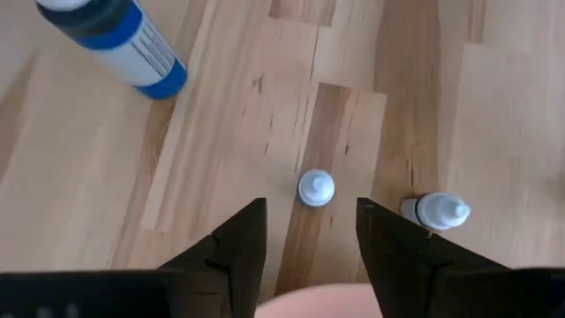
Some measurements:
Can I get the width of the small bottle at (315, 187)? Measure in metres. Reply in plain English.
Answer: The small bottle at (315, 187) measures 0.019 m across.
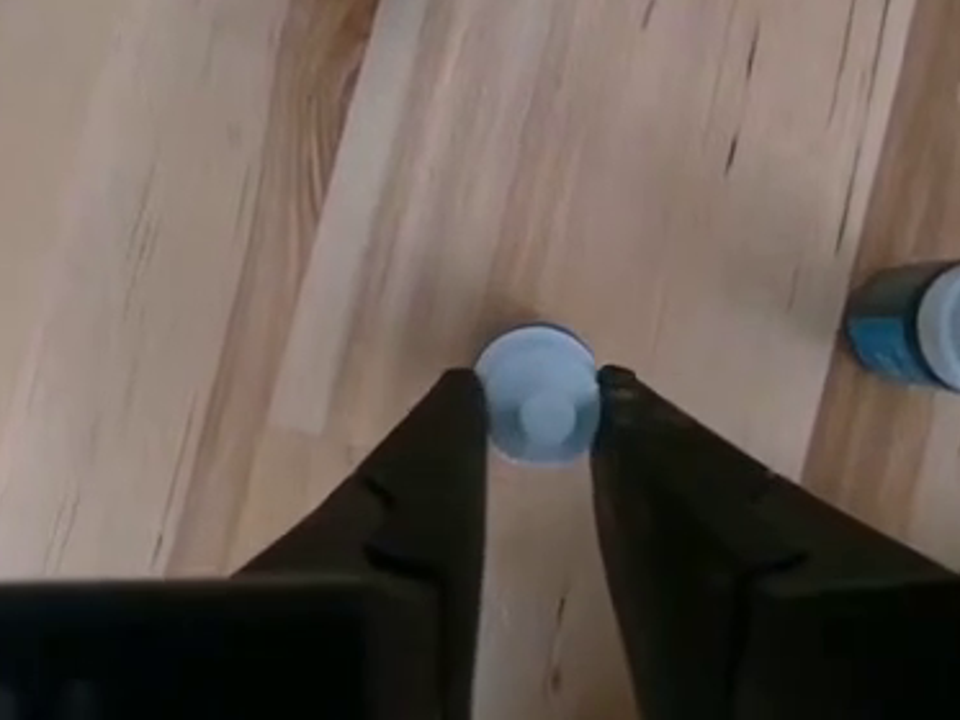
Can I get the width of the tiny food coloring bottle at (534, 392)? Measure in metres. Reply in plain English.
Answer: The tiny food coloring bottle at (534, 392) measures 0.013 m across.
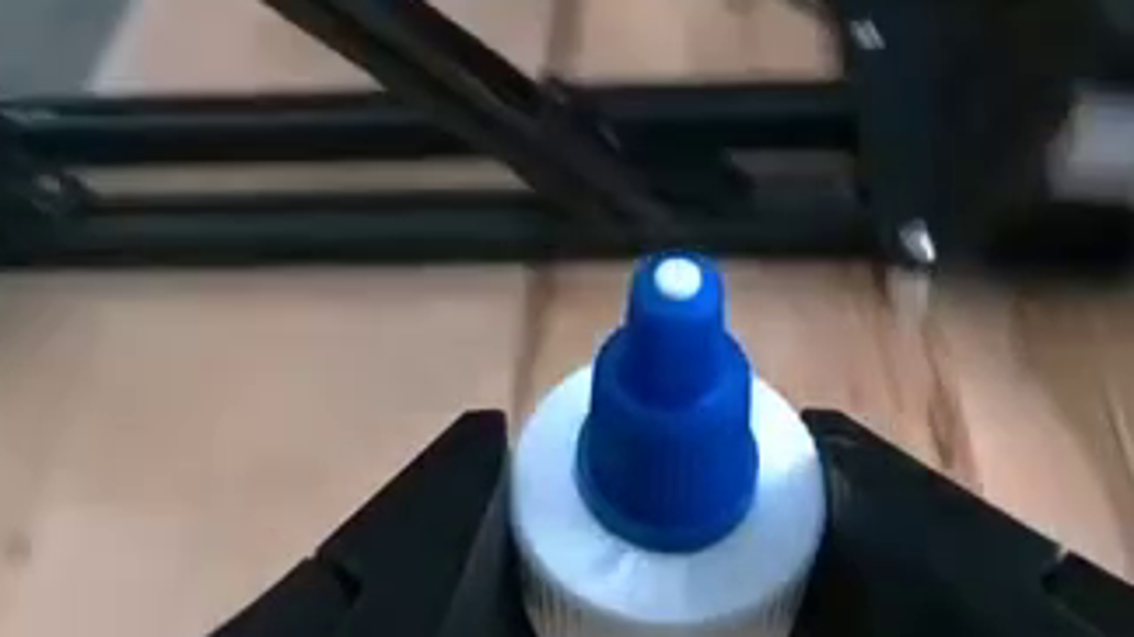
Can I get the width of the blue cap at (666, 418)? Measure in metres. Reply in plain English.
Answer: The blue cap at (666, 418) measures 0.012 m across.
